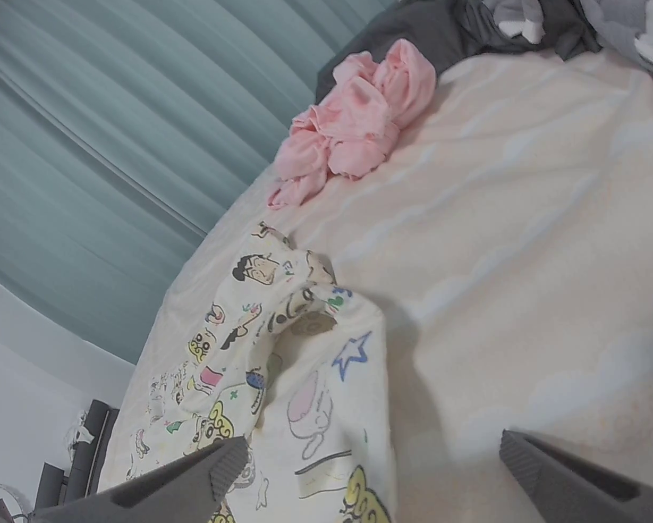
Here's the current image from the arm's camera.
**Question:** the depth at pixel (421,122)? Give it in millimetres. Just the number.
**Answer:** 289

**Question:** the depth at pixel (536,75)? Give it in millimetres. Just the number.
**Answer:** 183

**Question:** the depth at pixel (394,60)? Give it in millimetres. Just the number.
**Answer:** 271

